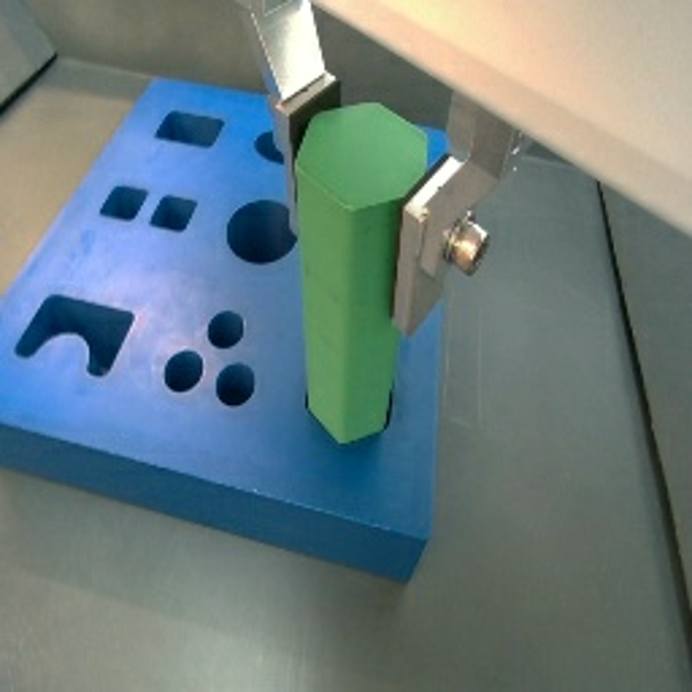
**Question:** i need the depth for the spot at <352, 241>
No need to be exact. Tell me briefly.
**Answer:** From where the picture was taken, the spot at <352, 241> is about 12 centimetres away.

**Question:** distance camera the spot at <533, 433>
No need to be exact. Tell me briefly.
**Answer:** The spot at <533, 433> appears at a camera distance of 25 centimetres.

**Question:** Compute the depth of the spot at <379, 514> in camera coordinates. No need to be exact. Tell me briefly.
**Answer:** The spot at <379, 514> sits 18 centimetres from the camera.

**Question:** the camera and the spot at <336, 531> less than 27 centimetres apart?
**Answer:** yes

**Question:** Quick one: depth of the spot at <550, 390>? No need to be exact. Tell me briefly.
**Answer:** The range from the camera to the spot at <550, 390> is 27 centimetres.

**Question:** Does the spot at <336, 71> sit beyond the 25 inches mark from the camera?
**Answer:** no

